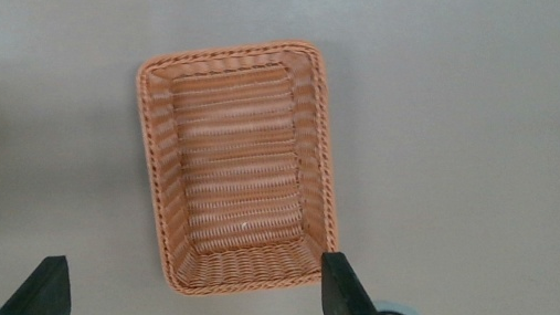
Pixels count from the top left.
the basket est. width (metres)	0.232
the basket distance from viewpoint (metres)	0.591
